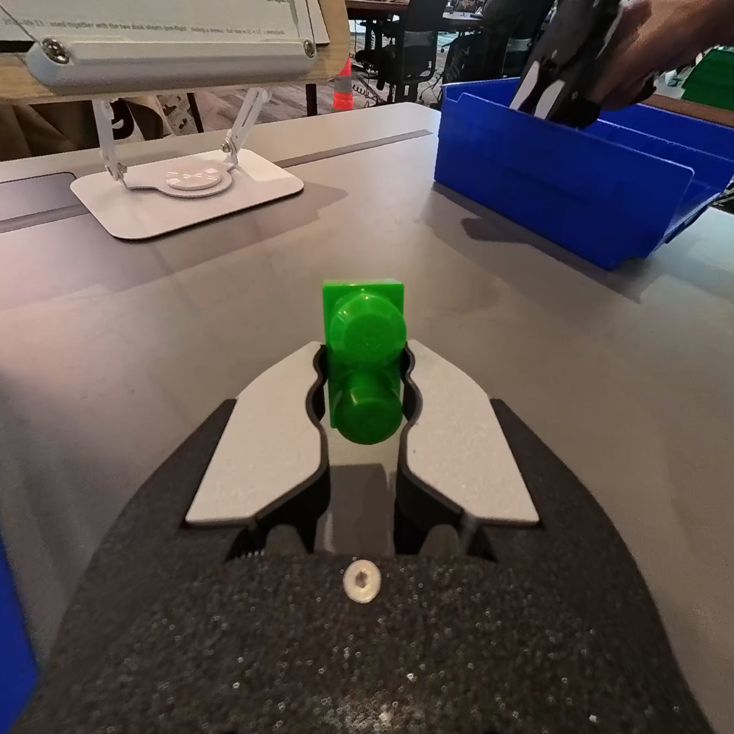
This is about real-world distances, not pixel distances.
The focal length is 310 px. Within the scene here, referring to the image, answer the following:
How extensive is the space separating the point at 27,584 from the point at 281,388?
15.8 centimetres

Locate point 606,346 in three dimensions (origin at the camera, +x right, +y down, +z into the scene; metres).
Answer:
(0.203, -0.018, 0.261)

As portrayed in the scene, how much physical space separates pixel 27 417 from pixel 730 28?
1.996 feet

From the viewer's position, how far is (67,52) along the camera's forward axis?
0.19 m

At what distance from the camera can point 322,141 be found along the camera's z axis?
0.51 m

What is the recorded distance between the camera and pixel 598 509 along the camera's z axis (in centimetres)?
6.3

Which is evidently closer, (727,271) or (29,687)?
(29,687)

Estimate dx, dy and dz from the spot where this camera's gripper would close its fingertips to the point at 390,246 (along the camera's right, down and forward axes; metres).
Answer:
(0.026, -0.121, 0.189)

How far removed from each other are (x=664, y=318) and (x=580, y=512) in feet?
1.11

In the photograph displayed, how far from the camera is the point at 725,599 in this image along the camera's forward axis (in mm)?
154

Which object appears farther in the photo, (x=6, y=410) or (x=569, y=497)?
(x=6, y=410)

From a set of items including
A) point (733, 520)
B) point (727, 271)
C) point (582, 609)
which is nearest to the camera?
point (582, 609)

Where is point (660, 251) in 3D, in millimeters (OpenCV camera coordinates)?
(351, -138, 369)

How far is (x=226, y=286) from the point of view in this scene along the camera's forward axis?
27.1 centimetres

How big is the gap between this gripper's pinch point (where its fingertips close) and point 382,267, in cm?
18.6

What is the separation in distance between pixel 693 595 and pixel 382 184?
1.574 feet

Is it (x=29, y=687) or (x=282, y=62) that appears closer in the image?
(x=29, y=687)

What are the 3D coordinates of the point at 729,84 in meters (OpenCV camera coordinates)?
(1.215, -0.947, 1.031)

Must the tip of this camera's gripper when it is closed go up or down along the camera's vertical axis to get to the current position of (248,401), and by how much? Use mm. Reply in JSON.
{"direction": "down", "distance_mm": 20}

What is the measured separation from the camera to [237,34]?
256 millimetres

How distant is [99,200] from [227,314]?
24.0 centimetres

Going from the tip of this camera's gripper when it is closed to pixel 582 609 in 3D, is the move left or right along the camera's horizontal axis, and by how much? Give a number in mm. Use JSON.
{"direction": "right", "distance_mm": 35}

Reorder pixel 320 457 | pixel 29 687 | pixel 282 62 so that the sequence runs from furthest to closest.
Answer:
pixel 282 62 → pixel 29 687 → pixel 320 457

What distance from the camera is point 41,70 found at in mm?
190

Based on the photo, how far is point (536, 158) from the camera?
0.33 m

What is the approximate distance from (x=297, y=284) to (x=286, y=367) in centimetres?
19.3

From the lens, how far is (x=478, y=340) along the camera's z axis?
254 mm
